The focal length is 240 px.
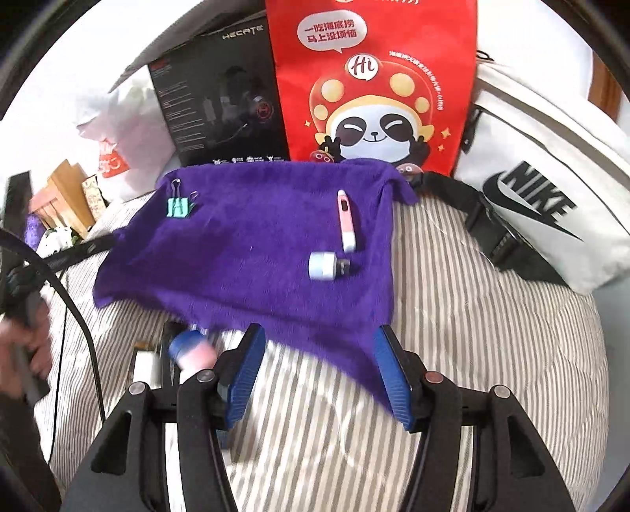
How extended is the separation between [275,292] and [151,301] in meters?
0.130

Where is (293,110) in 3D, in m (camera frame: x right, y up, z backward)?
(-0.033, 0.195, -0.253)

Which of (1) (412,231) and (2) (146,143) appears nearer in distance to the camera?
(1) (412,231)

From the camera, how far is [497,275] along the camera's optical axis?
21.0 centimetres

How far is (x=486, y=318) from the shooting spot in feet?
0.602

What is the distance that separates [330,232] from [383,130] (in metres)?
0.142

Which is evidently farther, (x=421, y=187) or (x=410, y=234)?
(x=421, y=187)

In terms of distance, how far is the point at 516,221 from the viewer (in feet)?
0.708

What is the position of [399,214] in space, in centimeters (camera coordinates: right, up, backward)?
(9.3, 6.3, -26.9)

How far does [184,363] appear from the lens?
0.165 m

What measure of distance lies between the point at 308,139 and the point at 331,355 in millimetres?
255

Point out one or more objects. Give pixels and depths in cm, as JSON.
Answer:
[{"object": "towel", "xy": [244, 252], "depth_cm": 24.5}]

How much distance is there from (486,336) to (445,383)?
0.491 ft

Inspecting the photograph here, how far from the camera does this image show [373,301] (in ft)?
0.556

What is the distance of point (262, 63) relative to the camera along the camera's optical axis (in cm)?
21.2

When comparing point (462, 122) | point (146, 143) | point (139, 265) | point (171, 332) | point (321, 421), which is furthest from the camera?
point (146, 143)

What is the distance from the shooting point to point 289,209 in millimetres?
278

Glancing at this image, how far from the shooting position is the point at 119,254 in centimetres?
23.6
